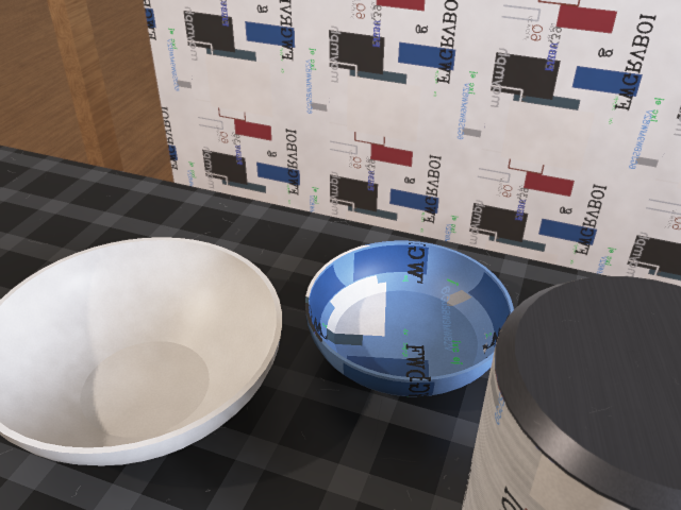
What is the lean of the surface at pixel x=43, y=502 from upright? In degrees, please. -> 90°.
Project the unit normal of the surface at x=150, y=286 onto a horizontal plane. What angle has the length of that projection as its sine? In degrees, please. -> 46°.
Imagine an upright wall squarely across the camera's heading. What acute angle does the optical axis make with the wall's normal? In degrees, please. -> 38°.
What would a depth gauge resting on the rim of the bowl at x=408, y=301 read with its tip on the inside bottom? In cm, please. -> 2 centimeters.
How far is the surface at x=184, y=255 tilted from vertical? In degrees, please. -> 20°.
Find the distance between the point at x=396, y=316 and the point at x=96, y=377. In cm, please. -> 14 centimeters.
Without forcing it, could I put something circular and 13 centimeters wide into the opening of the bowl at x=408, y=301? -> Nope.
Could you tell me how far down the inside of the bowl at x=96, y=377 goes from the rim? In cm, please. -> 4 centimeters.
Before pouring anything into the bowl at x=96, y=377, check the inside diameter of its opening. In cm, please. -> 12 centimeters.
